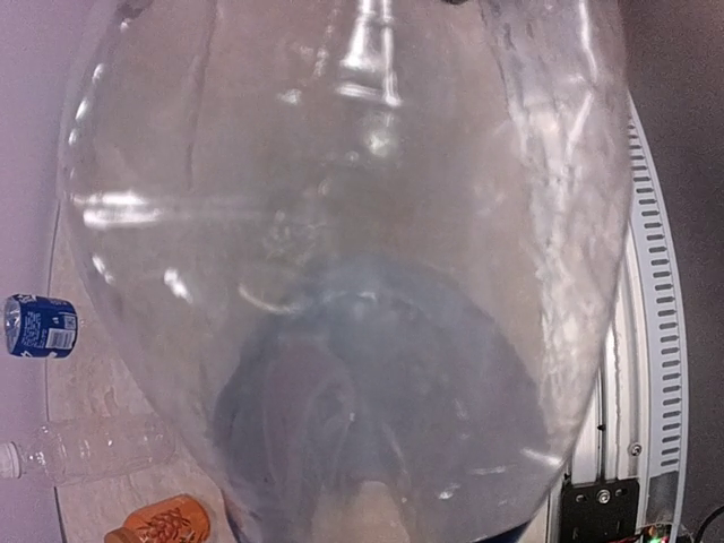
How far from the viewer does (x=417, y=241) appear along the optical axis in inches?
17.66

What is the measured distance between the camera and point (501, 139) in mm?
446

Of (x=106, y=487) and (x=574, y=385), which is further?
(x=106, y=487)

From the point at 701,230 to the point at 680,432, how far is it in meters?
0.178

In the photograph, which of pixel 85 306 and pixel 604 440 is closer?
pixel 604 440

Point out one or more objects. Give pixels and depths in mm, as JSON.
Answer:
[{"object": "metal rail", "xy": [651, 339], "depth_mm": 268}]

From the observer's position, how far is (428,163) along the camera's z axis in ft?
1.498

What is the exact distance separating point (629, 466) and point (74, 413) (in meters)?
0.680

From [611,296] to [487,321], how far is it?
0.158 metres

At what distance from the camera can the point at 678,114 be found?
286 millimetres

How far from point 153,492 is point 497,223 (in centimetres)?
52.4

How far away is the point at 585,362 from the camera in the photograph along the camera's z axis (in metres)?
0.285

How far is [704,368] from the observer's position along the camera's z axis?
24.6cm

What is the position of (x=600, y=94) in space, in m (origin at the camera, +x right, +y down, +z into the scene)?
(0.233, -0.175, 0.319)

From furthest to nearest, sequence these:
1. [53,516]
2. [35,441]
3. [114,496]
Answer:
1. [53,516]
2. [114,496]
3. [35,441]

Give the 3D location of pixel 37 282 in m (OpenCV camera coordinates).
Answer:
(-0.565, 0.017, 0.534)

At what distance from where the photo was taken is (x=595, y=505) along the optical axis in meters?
0.251

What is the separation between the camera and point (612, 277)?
0.944ft
